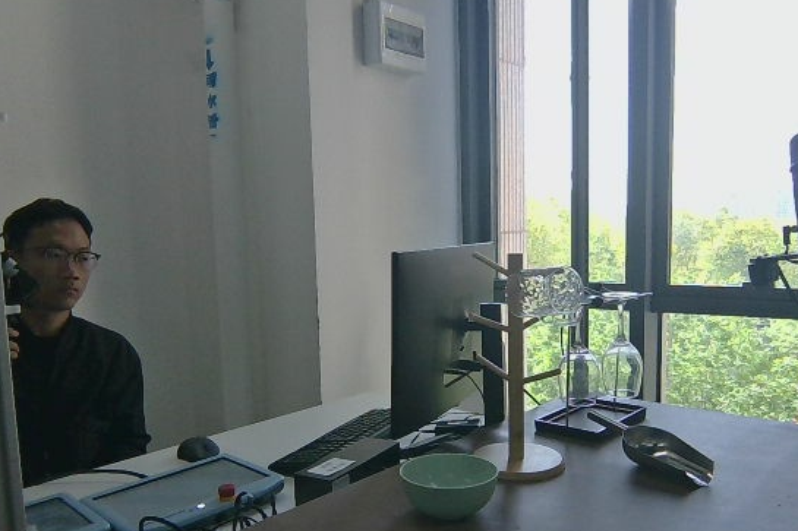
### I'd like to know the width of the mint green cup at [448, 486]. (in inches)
4.7 inches.

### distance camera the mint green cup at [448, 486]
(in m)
0.961 meters.

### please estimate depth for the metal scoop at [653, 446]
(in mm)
1089 millimeters.

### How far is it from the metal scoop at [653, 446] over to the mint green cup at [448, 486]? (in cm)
35.9 centimeters.

